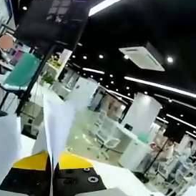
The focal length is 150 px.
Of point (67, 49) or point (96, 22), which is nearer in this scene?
point (67, 49)

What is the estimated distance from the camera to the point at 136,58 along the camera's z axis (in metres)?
3.569

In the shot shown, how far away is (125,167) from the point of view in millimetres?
3563

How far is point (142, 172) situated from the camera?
3.856 m

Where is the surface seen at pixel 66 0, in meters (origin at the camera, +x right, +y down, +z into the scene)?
(-0.163, -0.614, 0.794)

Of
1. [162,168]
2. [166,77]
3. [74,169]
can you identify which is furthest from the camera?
[166,77]

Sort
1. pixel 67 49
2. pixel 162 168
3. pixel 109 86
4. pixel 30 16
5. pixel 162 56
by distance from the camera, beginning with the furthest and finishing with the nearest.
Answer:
pixel 109 86 → pixel 162 168 → pixel 162 56 → pixel 30 16 → pixel 67 49

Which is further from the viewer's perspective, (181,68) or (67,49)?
(181,68)

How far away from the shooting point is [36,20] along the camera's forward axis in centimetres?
89.7

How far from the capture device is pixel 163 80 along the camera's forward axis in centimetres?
457.3

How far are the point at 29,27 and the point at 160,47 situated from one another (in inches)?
118.38

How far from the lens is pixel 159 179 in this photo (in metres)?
3.767

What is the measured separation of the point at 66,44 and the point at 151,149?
3768 millimetres

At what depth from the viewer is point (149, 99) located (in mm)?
6123

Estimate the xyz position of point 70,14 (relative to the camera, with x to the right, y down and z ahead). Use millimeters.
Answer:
(-135, -483, 772)

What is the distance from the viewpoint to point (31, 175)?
0.070 meters

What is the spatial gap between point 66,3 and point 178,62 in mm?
3257

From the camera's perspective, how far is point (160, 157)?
365.2 centimetres

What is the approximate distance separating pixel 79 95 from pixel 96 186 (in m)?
2.945

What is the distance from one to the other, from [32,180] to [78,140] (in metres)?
3.967

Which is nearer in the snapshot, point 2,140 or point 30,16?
point 2,140

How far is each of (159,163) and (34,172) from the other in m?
4.341

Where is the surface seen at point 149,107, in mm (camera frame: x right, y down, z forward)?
(2199, 395, 6064)
